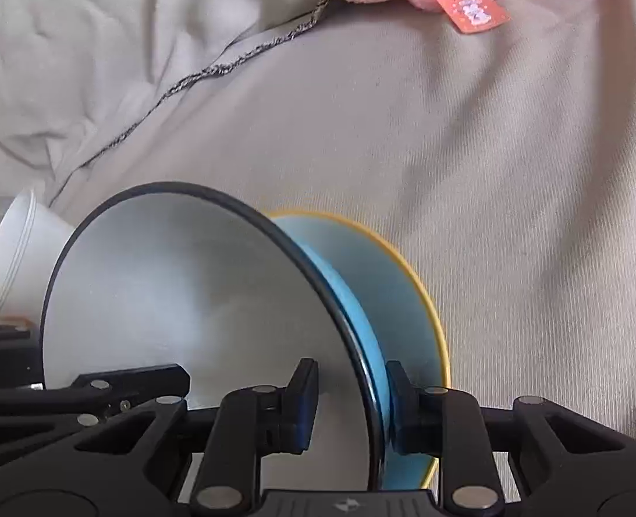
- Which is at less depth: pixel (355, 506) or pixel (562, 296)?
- Pixel (355, 506)
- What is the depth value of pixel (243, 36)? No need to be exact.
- ~42 centimeters
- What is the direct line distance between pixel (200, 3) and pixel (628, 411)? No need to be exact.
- ~48 centimeters
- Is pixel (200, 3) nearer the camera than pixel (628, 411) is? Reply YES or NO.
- NO
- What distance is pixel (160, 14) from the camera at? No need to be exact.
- ~39 centimeters
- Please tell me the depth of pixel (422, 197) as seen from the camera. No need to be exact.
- ~24 centimeters
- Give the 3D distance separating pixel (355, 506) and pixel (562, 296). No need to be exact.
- ~17 centimeters
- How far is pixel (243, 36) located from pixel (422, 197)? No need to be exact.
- ~31 centimeters
